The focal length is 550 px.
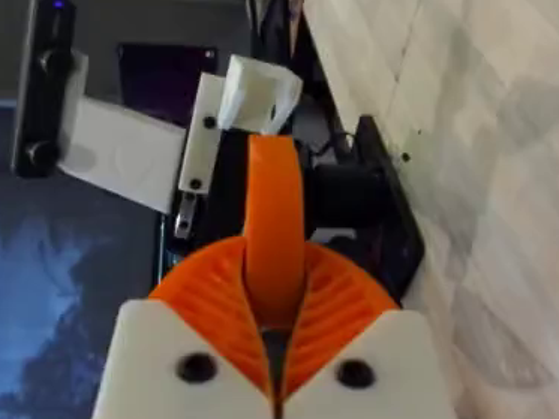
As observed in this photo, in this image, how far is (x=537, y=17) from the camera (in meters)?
0.316

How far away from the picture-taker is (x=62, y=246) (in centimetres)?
290.6

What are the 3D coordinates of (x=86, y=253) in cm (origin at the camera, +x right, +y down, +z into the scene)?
(-104.1, 23.9, 291.5)

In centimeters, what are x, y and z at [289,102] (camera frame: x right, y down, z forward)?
(0.6, -6.2, 31.8)

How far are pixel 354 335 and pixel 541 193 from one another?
0.644ft

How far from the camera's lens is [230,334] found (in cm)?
15.7

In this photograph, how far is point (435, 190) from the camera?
431 mm

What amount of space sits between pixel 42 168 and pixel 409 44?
1.066 ft

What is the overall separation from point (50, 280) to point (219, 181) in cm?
272.5

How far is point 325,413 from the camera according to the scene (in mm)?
129

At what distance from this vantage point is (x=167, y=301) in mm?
163

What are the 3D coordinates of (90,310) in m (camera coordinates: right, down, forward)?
(-0.959, 0.515, 2.743)

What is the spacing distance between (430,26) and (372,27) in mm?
146

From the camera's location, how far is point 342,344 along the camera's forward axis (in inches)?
6.19

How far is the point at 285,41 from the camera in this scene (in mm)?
964

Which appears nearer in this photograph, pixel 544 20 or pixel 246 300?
pixel 246 300

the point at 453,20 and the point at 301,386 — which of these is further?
the point at 453,20

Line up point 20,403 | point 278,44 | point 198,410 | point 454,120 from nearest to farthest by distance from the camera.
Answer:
point 198,410 < point 454,120 < point 278,44 < point 20,403

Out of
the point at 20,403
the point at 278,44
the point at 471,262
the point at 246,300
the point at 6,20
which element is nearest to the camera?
the point at 246,300

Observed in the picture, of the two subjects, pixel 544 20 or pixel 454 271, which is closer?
pixel 544 20

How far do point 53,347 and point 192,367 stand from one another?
2.739m

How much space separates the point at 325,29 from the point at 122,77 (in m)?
1.436

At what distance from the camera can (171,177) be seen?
0.357 meters
